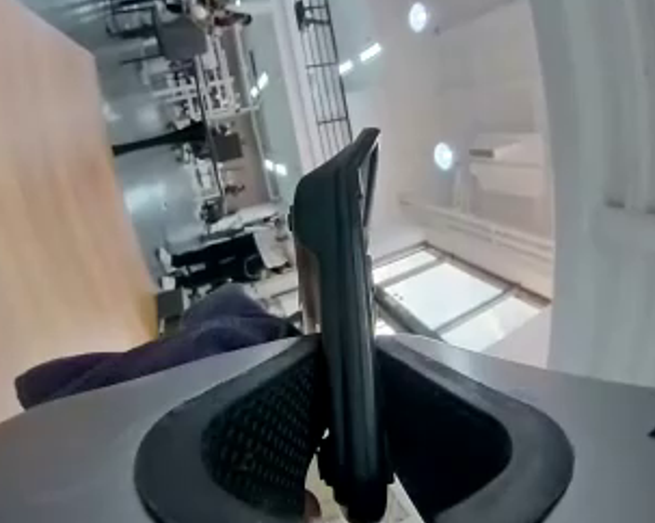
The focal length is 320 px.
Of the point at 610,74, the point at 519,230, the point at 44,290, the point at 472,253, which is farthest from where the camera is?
the point at 472,253

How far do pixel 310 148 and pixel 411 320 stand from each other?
12.771ft

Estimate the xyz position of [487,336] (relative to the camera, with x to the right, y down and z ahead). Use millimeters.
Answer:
(2162, 1096, 4327)

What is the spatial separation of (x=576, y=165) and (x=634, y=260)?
0.68m

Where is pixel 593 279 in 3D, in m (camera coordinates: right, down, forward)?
(1.592, 0.192, 1.688)

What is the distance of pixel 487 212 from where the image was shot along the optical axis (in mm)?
5810

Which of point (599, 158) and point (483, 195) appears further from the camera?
point (483, 195)

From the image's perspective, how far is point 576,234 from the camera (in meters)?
1.59

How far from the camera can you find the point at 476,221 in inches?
221.82

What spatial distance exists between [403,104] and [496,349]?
5.16 metres

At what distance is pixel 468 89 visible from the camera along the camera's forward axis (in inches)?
207.68

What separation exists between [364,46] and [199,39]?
4.91 meters

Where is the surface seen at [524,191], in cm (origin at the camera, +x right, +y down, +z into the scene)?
(326.8, -104.1, 483.8)

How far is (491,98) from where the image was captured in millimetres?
4879

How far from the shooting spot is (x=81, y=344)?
1.581 feet

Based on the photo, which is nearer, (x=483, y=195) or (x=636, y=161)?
(x=636, y=161)

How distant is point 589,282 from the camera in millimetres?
1692

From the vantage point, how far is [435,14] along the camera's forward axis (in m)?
5.19

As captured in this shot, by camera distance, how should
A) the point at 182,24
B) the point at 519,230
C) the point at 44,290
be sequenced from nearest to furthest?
1. the point at 44,290
2. the point at 182,24
3. the point at 519,230

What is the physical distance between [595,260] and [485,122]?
4.59 m

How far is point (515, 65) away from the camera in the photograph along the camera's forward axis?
4.20 meters

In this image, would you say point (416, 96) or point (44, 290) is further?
point (416, 96)

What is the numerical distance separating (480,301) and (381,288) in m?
1.72
